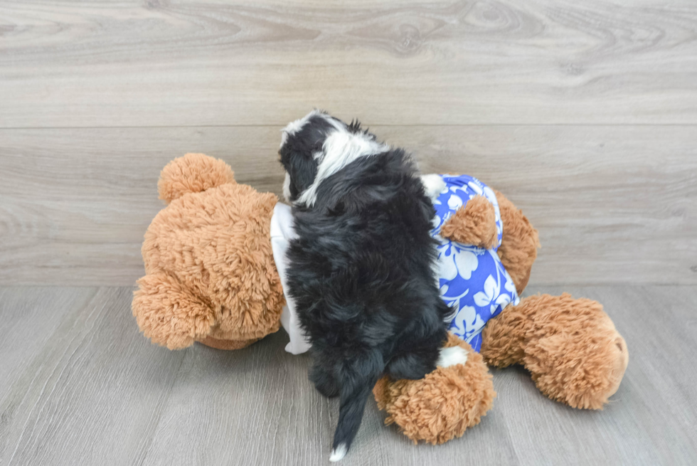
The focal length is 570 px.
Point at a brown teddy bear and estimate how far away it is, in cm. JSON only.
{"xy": [249, 299], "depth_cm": 47.2}
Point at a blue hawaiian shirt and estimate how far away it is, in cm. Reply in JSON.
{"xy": [469, 265], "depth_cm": 49.6}
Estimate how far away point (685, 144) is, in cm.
59.0
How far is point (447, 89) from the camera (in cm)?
56.6
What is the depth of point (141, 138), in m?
0.59
